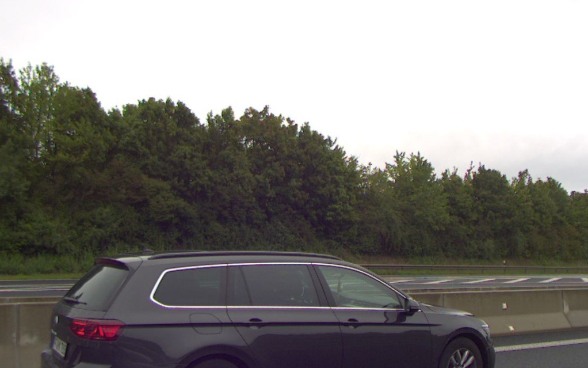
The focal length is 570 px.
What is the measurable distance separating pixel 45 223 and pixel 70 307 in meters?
32.5

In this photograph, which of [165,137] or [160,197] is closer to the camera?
[160,197]

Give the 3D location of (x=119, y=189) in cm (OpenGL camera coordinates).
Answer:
(-1116, -35, -3579)

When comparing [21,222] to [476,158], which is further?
[476,158]

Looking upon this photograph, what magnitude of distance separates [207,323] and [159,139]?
3683cm

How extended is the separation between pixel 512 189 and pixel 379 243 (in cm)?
2595

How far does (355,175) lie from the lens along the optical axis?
56.6 m

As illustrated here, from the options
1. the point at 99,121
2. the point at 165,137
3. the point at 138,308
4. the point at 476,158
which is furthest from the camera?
the point at 476,158

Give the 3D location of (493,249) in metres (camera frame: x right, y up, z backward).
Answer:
(22.43, -7.20, -65.07)

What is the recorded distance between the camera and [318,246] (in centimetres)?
4748

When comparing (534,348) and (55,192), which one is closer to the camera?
(534,348)

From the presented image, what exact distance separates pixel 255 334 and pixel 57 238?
31.9 m

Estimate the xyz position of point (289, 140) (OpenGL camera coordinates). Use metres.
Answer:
(-0.50, 3.63, -51.24)

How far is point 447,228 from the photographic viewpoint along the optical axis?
59842mm

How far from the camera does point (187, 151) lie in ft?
131

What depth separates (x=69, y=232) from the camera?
34317mm

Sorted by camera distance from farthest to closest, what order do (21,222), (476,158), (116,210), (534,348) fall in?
(476,158) → (116,210) → (21,222) → (534,348)

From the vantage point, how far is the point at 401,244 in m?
54.0

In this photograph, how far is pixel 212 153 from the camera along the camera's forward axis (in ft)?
157

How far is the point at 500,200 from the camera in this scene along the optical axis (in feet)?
215

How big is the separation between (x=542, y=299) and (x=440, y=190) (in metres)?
47.6

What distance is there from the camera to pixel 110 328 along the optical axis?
386 cm

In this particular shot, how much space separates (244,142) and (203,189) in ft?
21.4
